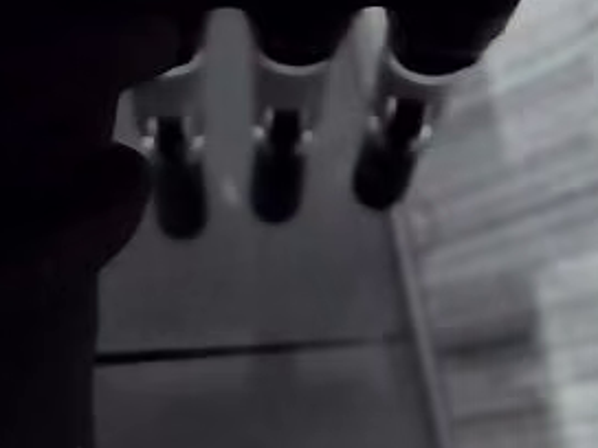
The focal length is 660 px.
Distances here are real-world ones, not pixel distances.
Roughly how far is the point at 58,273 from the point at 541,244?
24.47 inches

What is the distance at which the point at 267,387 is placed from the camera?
32.7 centimetres

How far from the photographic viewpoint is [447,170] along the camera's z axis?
703 millimetres

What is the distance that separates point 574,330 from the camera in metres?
0.607

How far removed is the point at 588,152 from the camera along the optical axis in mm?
613

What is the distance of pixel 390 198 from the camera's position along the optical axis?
0.533 ft

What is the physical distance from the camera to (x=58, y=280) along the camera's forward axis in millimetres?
66

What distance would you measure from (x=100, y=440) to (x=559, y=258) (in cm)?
49.6

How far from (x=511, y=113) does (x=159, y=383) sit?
1.636 feet

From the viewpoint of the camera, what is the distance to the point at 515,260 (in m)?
0.647

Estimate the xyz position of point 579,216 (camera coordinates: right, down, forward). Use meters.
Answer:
(0.256, -0.007, 0.613)

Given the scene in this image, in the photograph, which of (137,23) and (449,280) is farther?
(449,280)

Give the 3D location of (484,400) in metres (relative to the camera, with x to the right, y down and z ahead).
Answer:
(0.190, 0.179, 0.657)

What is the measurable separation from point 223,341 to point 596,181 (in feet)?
1.413

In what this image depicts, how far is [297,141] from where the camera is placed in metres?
0.145

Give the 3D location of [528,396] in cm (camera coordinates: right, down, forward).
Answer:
(22.4, 16.6, 62.8)

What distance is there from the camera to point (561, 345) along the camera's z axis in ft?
2.013

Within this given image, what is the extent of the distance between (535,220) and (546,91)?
12.0 cm

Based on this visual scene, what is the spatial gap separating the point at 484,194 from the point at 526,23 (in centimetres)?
16.2
